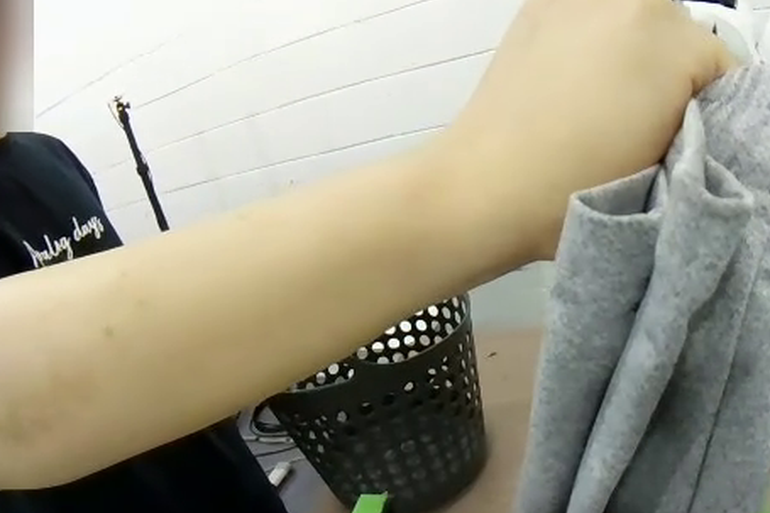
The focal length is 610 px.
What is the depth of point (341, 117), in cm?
199.6
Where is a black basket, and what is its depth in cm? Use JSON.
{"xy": [390, 424], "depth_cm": 55.6}
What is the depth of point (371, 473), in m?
0.592
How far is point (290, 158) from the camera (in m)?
2.133
